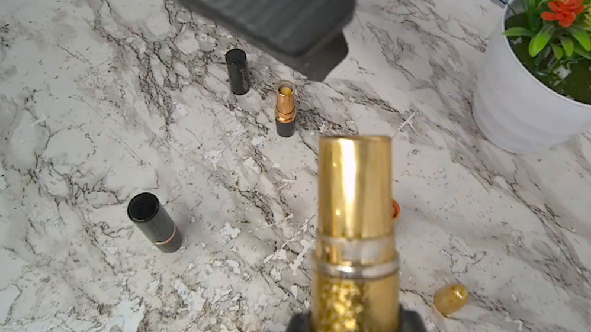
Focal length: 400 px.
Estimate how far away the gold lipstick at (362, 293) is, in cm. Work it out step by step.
Physical size: about 1.8 cm
Endpoints: (312, 293), (398, 294)
Apparent size = sqrt((398 - 312)^2 + (294 - 293)^2) = 86 px
Distance from the camera = focal length * physical size / apparent size = 400 * 1.8 / 86 = 8.4 cm
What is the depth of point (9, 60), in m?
0.390
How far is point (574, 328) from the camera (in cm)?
33.7
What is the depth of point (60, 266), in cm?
30.6
